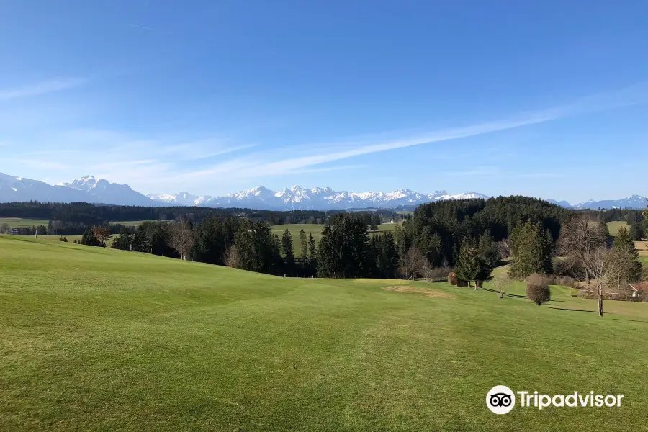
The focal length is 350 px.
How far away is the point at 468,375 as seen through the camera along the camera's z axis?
37.7ft

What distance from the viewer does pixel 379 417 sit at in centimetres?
827

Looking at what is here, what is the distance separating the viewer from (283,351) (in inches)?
493

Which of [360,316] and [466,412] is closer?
[466,412]

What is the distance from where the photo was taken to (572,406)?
9820mm

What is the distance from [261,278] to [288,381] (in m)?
29.2

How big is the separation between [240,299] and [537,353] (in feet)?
54.7

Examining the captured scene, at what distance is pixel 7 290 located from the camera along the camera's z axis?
15211 millimetres

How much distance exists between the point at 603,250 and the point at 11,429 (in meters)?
60.1

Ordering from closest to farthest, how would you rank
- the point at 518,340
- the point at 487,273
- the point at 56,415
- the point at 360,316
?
the point at 56,415 → the point at 518,340 → the point at 360,316 → the point at 487,273

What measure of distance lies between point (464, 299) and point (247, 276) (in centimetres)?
2342

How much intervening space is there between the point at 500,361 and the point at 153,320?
45.5 feet

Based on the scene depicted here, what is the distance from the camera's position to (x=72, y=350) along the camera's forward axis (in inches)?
390

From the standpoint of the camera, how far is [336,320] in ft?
63.5

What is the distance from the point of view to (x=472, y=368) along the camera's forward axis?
40.2 feet

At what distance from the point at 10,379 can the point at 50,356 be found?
1.41 m

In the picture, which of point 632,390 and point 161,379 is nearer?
point 161,379

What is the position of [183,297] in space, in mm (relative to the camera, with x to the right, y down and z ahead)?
(-8192, 4738, 20453)

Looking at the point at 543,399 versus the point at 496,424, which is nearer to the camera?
the point at 496,424

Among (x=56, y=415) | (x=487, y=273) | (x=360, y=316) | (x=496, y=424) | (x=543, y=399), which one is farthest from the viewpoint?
(x=487, y=273)

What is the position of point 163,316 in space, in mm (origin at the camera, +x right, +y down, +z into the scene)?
(-7045, 4417, 15375)

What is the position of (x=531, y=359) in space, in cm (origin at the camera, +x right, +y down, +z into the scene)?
(816, 566, 1379)

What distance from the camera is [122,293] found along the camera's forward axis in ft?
60.8
